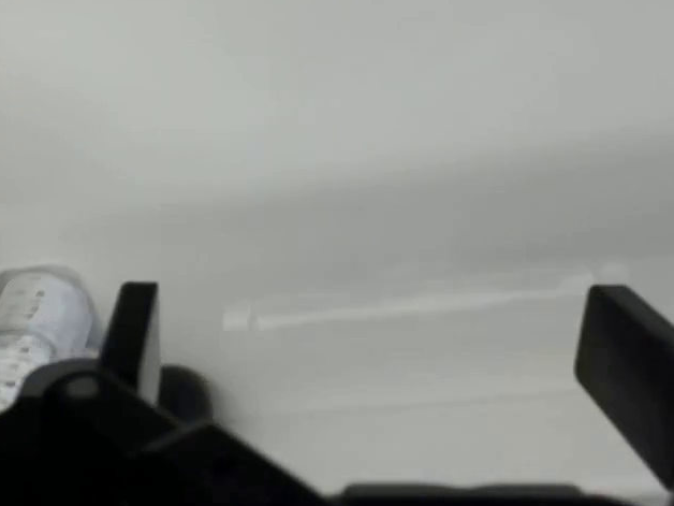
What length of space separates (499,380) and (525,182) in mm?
230

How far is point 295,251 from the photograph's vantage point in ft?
2.26

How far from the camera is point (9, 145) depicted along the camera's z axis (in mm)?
618

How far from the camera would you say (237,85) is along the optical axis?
0.58 meters

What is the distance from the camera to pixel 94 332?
0.74 meters

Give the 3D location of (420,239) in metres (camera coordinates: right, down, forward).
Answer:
(0.068, -0.012, 0.678)

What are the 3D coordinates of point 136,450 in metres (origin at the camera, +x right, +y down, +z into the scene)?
(-0.024, 0.024, 0.094)

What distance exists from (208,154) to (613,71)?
301 millimetres

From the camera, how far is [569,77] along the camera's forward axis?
58.6cm

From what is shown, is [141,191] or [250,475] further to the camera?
[141,191]

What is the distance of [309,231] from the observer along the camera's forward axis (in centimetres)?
67.4

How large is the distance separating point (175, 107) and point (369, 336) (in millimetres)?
291

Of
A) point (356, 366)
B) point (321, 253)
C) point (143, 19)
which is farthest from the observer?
point (356, 366)

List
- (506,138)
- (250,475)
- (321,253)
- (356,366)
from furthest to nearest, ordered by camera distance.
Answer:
(356,366)
(321,253)
(506,138)
(250,475)

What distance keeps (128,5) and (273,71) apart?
11.5 cm

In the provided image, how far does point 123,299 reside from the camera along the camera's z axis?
0.464 ft

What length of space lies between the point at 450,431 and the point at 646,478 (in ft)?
0.55

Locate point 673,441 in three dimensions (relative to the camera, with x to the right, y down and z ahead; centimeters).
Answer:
(5.4, 3.1, 14.0)

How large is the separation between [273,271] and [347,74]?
20.2cm

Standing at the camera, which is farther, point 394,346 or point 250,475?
point 394,346

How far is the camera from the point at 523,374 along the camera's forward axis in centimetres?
78.1

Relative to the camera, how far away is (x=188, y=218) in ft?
2.19

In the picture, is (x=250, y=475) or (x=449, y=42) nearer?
(x=250, y=475)
